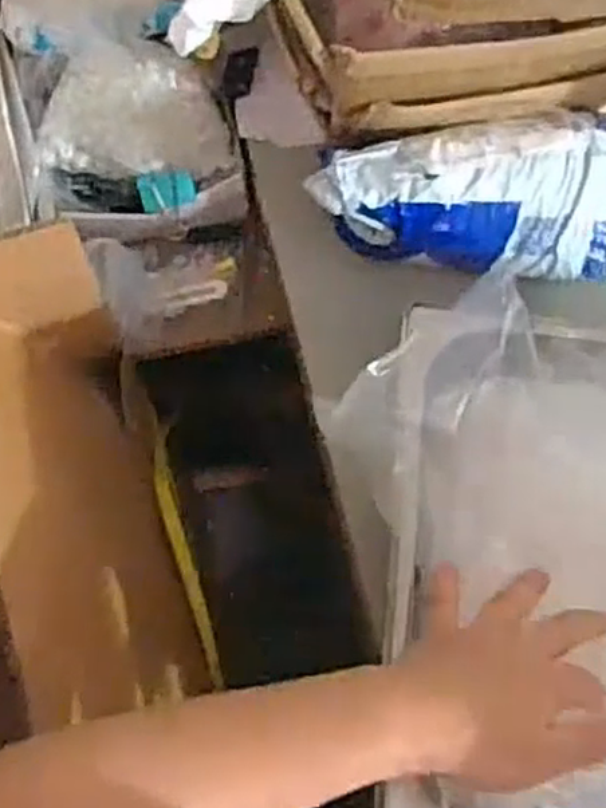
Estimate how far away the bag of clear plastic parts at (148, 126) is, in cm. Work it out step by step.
Edges: (36, 138), (232, 138)
Physical size ≈ 15.2 cm
Size in pixels = 232 − 36 = 196 px
Focal length ≈ 950 px
Depth = focal length × physical size ÷ size in pixels = 950 × 15.2 ÷ 196 = 73.7 cm
